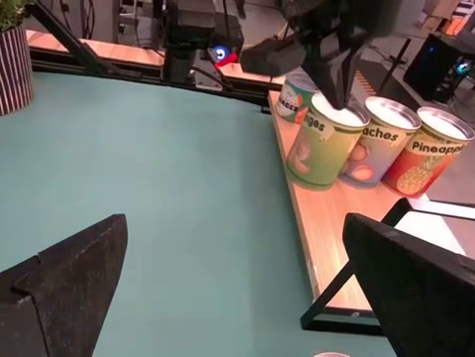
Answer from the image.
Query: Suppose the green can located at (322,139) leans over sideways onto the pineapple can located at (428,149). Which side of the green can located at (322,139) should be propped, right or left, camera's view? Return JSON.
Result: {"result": "right"}
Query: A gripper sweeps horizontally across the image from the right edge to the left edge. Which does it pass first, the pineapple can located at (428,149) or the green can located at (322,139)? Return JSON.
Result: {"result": "the pineapple can"}
